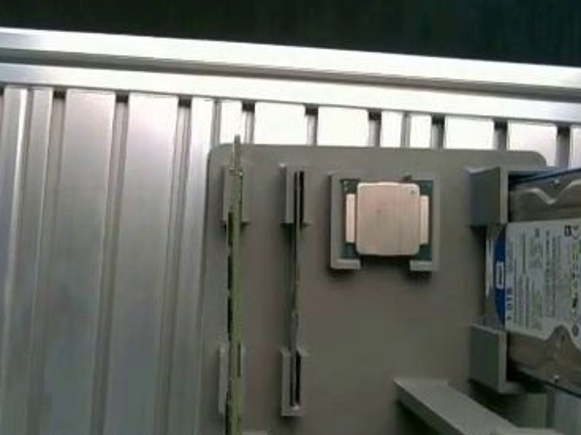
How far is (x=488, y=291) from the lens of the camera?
38.6 cm

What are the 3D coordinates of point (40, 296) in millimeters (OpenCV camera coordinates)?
(-155, 49, 371)

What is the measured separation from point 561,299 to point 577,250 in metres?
0.027

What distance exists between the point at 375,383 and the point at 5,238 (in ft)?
0.806

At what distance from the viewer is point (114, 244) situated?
1.241ft

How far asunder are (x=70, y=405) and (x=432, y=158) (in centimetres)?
27.1

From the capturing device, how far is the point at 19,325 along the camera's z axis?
0.368 meters

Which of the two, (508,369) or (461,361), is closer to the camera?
(508,369)

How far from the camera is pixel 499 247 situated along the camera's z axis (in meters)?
0.375

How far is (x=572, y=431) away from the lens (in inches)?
16.23

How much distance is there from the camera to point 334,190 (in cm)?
38.0

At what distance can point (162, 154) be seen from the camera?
386 mm

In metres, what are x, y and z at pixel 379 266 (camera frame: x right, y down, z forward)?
(0.053, 0.030, 0.390)

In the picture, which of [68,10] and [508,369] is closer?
[508,369]

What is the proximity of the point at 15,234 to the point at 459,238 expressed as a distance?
0.904ft

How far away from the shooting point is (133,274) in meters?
0.378

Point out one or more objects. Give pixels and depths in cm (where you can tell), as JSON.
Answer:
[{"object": "ribbed counter", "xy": [46, 245], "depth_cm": 37.3}, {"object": "processor chip", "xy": [387, 220], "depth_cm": 37.9}, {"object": "grey holder tray", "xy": [377, 340], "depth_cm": 38.9}, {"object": "ram", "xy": [238, 293]}, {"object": "hard drive", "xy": [578, 302], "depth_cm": 30.0}]

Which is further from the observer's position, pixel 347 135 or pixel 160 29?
pixel 160 29
